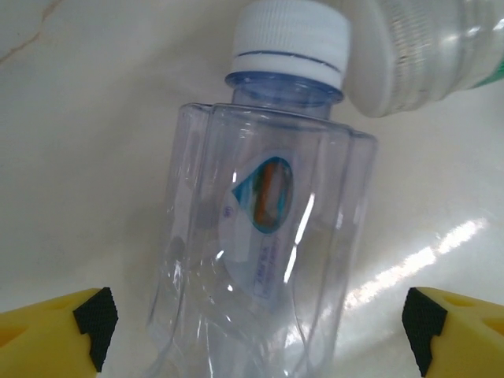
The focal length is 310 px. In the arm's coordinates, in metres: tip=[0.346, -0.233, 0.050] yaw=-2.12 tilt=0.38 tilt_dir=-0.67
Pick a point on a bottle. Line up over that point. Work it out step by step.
Bottle: pixel (260, 245)
Where the gripper would land: (254, 274)
Gap right in the image ≈ 0.003 m
Gap up in the image ≈ 0.011 m
Image right, in the arm's axes = (cos(yaw), sin(yaw)) = (cos(-2.12), sin(-2.12)) = (-0.522, -0.853)
Image up, in the arm's axes = (-sin(yaw), cos(yaw)) = (0.853, -0.522)
Move = gap right · image right + gap up · image up = 0.003 · (-0.522, -0.853) + 0.011 · (0.853, -0.522) = (0.008, -0.008) m
Goal = tip + move = (0.346, -0.233) + (0.008, -0.008) = (0.354, -0.241) m
Length of the move = √(0.008² + (-0.008)²) = 0.011 m
Lined up before the move (within 0.02 m)? 0.011 < 0.02, so yes
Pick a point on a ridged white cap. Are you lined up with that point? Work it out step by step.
Ridged white cap: pixel (291, 36)
Where the gripper would land: (254, 274)
Gap right in the image ≈ 0.008 m
Gap up in the image ≈ 0.071 m
Image right, in the arm's axes = (cos(yaw), sin(yaw)) = (cos(-2.12), sin(-2.12)) = (-0.522, -0.853)
Image up, in the arm's axes = (-sin(yaw), cos(yaw)) = (0.853, -0.522)
Move = gap right · image right + gap up · image up = 0.008 · (-0.522, -0.853) + 0.071 · (0.853, -0.522) = (0.056, -0.044) m
Goal = tip + move = (0.346, -0.233) + (0.056, -0.044) = (0.402, -0.277) m
Length of the move = √(0.056² + (-0.044)²) = 0.071 m
Lined up (within 0.02 m)? 0.071 ≥ 0.02, so no
